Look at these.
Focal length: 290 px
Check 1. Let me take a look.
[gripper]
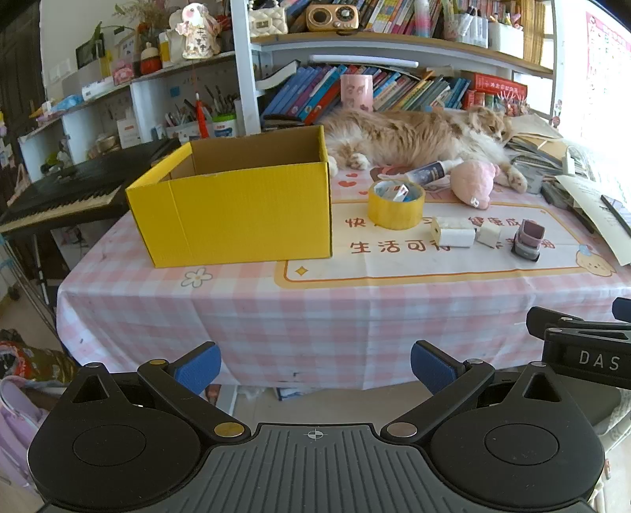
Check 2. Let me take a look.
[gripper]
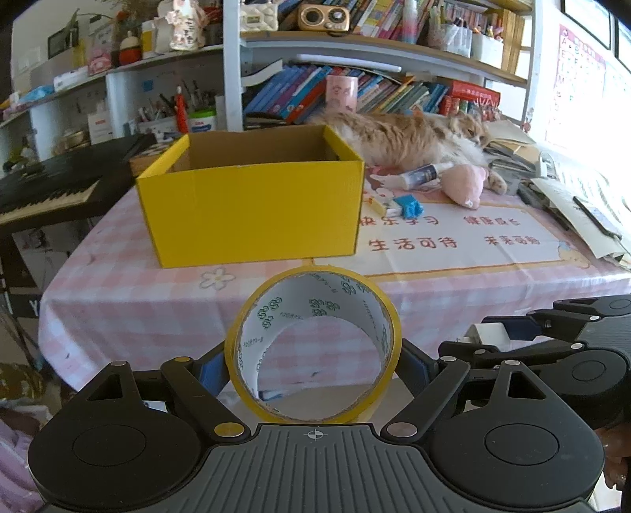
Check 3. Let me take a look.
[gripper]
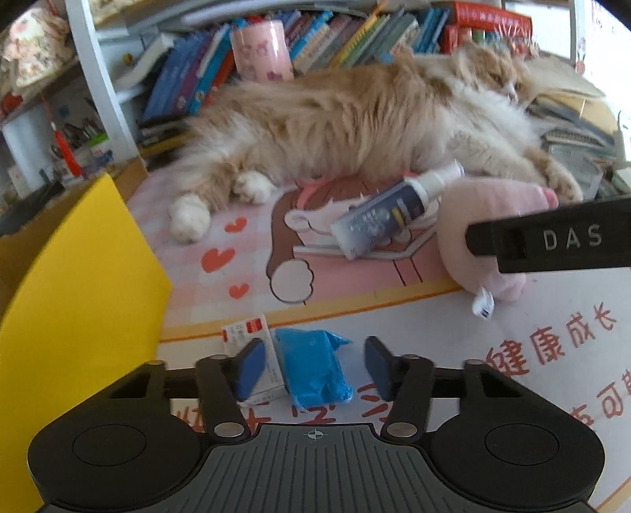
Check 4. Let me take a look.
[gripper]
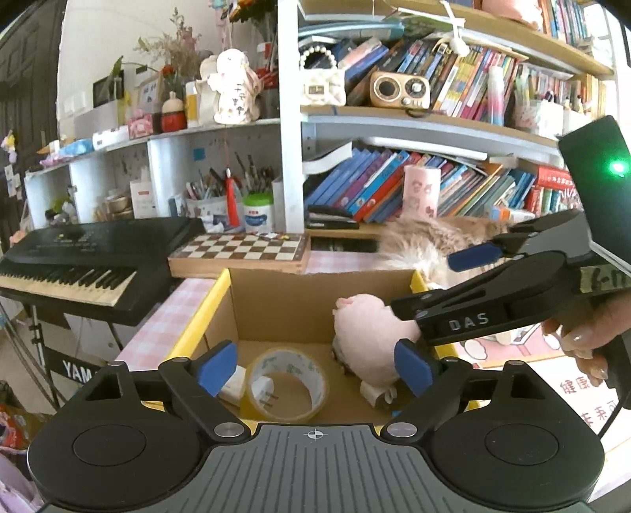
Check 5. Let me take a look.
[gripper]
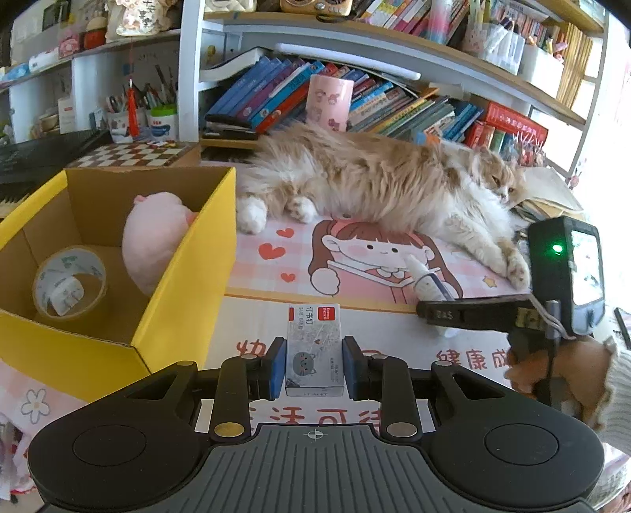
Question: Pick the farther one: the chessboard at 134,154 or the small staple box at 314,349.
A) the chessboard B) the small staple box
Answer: A

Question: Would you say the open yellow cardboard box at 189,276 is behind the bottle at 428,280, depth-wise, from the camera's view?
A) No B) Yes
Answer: A

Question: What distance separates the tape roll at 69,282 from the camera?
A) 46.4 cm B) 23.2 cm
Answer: B

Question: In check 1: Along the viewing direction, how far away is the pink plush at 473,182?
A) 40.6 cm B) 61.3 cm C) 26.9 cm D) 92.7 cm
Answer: A

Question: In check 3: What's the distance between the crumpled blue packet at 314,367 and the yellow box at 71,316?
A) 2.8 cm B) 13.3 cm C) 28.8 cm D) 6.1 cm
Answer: B

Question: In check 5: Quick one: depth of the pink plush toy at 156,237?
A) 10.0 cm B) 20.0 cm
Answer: B

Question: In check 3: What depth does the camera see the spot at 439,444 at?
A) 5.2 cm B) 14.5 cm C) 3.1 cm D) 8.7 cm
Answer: A

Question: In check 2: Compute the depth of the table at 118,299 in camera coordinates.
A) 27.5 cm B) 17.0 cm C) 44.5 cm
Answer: A

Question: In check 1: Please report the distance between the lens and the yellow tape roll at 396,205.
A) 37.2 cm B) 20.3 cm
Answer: A

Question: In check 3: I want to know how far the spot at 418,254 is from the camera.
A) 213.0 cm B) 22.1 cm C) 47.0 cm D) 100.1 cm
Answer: B

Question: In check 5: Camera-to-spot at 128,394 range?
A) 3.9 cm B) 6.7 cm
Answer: B

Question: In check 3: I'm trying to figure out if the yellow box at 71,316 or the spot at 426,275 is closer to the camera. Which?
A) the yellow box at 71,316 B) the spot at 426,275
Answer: A

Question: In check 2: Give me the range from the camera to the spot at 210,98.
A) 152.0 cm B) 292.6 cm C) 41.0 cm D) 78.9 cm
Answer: D

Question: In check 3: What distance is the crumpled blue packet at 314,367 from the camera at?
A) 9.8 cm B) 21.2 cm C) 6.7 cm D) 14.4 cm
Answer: D

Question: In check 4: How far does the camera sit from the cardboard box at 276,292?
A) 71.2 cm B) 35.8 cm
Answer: B

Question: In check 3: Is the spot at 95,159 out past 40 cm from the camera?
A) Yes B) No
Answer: A

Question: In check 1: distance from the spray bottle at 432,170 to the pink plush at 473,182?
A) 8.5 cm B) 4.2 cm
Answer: A

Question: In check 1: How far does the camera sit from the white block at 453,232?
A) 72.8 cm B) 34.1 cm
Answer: B

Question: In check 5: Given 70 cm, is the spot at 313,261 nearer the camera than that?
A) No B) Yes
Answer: B

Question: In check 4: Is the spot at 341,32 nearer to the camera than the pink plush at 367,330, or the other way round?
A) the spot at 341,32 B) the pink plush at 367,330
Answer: B

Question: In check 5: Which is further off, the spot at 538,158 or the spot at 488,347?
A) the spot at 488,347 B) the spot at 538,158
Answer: B

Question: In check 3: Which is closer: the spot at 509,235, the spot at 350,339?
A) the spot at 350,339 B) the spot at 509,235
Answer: B

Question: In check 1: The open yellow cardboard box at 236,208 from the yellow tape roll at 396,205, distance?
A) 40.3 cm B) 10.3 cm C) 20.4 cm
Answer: C

